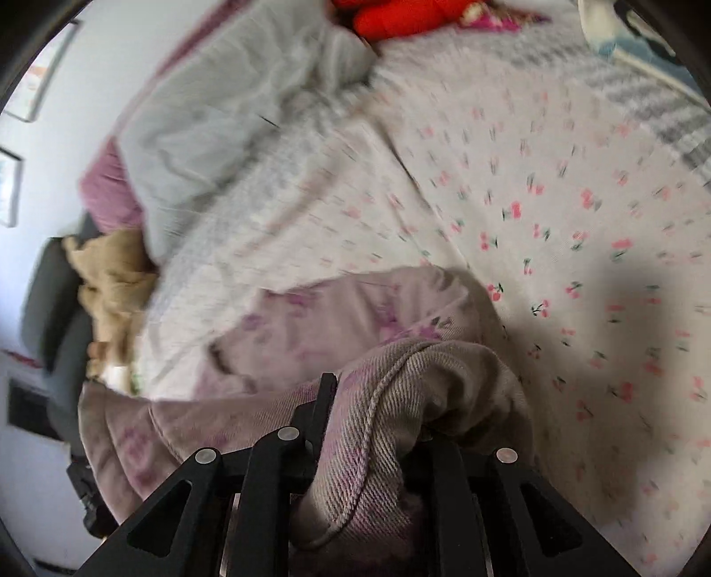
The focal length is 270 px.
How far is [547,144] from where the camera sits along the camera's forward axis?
15.7 cm

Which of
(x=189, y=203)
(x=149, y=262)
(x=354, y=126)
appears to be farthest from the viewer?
(x=149, y=262)

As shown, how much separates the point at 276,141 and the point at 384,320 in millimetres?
490

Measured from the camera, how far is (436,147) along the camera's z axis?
0.790 feet

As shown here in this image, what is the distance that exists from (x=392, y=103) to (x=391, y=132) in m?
0.085

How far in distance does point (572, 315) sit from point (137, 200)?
1.107 metres

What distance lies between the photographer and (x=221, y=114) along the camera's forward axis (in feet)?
1.536

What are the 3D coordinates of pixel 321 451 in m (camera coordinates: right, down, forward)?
(-0.010, 0.040, 0.069)

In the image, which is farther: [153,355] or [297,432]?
[153,355]

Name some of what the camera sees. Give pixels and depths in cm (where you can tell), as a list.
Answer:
- bedsheet (555, 199): 15.1 cm
- grey pillow (231, 102): 46.3 cm
- tan fabric (111, 284)

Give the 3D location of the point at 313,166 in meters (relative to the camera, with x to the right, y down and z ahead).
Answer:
(-0.054, -0.181, 0.312)

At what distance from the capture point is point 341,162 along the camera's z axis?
29.3 centimetres

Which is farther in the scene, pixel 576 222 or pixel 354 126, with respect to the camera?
pixel 354 126

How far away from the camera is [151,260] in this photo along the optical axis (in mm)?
649

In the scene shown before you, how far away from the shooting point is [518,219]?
17.3 centimetres

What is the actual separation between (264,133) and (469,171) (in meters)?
0.470

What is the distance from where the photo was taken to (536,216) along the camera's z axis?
16.3 cm

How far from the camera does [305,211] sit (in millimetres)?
311
